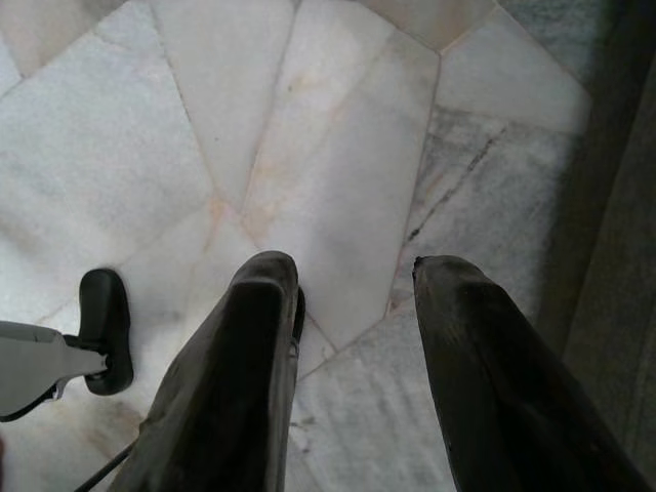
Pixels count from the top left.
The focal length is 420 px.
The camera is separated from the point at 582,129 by 644 mm.
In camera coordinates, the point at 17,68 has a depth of 642 mm.
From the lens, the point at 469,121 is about 641 mm away.
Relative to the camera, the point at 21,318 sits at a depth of 662 mm.
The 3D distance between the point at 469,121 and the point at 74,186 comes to 632 mm.
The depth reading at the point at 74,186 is 651 mm.
